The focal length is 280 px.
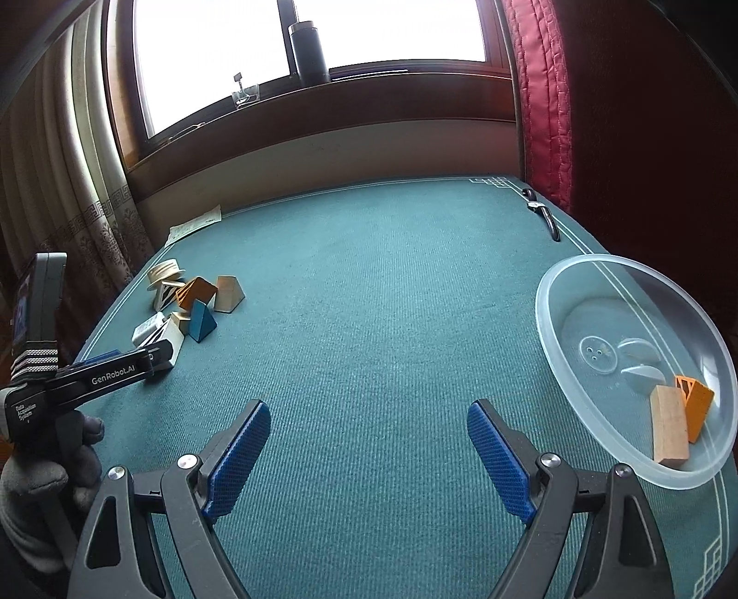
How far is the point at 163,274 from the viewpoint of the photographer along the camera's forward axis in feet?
1.01

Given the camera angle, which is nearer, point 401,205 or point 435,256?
point 435,256

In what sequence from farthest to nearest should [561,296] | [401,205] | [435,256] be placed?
[401,205] → [435,256] → [561,296]

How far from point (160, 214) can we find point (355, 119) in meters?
0.59

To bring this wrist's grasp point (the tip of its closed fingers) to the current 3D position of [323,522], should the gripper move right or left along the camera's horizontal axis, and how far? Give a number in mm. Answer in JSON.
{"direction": "left", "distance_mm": 27}

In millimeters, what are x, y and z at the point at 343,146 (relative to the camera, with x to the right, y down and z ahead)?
(-58, -383, 524)

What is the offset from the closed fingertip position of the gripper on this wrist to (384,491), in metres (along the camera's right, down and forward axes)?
(0.006, 0.056, 0.007)

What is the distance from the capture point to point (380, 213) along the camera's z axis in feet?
1.30

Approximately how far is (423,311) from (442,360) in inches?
2.10

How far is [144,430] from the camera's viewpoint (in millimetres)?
176

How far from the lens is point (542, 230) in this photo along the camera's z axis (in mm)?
315

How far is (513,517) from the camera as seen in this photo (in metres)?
0.11

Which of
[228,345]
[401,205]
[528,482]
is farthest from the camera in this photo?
[401,205]

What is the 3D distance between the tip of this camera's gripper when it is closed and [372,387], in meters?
0.06

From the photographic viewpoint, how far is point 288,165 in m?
0.55

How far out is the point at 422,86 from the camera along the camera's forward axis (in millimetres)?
432

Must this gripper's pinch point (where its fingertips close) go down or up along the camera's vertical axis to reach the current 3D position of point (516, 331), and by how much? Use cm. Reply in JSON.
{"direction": "up", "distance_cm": 3.1}

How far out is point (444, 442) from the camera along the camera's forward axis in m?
0.15

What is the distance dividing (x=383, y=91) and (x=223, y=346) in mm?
571

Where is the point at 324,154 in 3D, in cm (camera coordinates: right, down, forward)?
(-10.0, -37.1, 53.6)

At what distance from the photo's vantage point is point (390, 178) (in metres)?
0.53

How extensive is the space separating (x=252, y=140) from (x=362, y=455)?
665mm

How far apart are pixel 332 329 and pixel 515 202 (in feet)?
1.21

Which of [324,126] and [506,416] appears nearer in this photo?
[506,416]

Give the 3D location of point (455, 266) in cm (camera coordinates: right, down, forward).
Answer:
(8.7, -5.8, 27.6)

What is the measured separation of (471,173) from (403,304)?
1.469 feet

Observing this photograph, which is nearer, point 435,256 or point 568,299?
point 568,299
